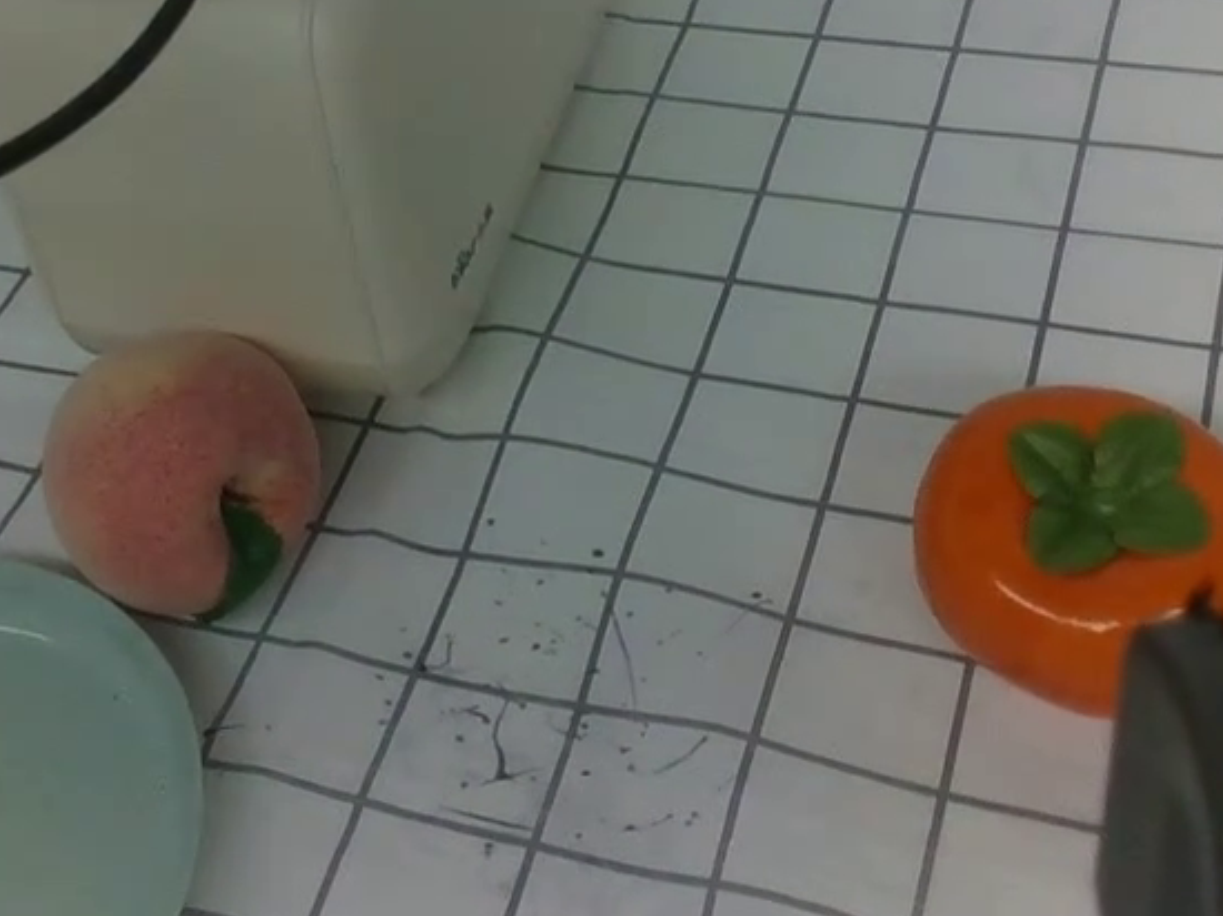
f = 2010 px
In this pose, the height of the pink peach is 0.07 metres.
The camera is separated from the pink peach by 0.54 metres.
